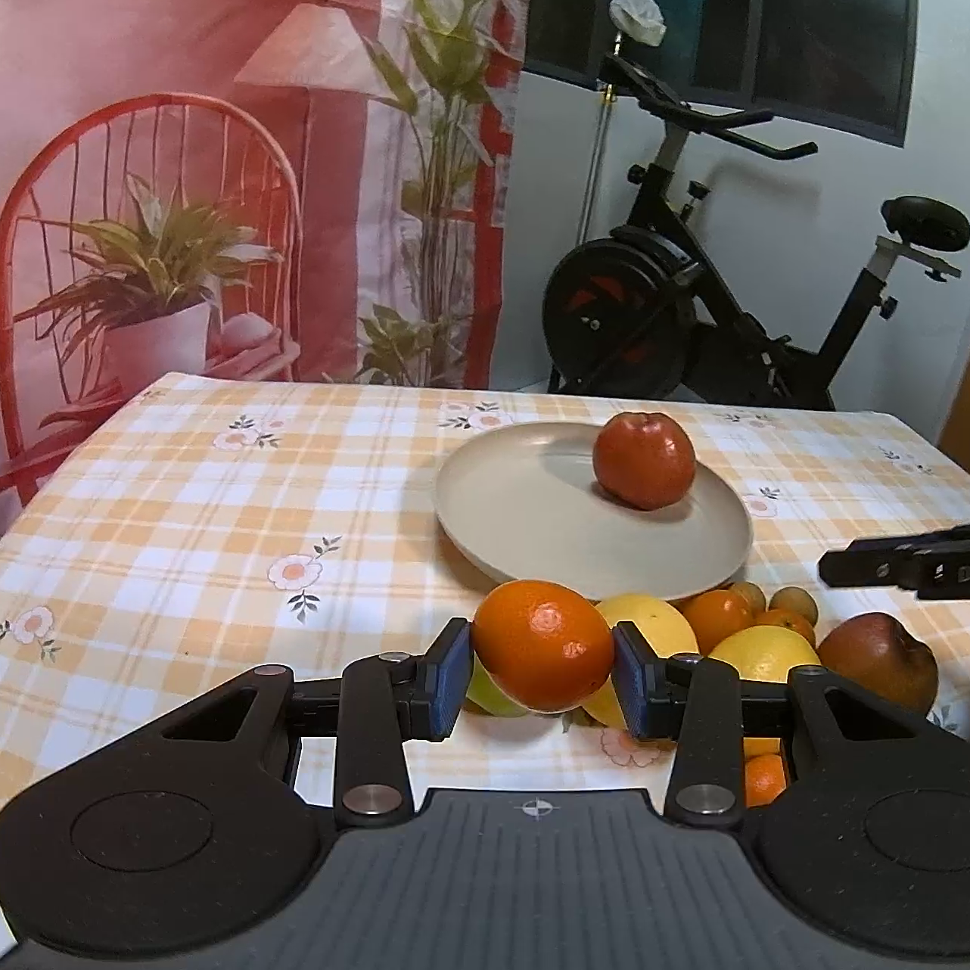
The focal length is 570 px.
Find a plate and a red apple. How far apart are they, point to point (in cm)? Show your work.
Plate: at (533, 517), depth ≈ 35.5 cm
Red apple: at (645, 458), depth ≈ 35.4 cm
Difference across the image ≈ 7.9 cm
Depth difference = 35.5 − 35.4 = 0.1 cm
Total distance = √(difference across the image² + depth difference²) = √(7.9² + 0.1²) = 7.9 cm
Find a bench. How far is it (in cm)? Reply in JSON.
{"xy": [172, 517], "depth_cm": 31.3}
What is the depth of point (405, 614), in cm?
27.8
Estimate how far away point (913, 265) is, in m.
1.11
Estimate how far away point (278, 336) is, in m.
0.68
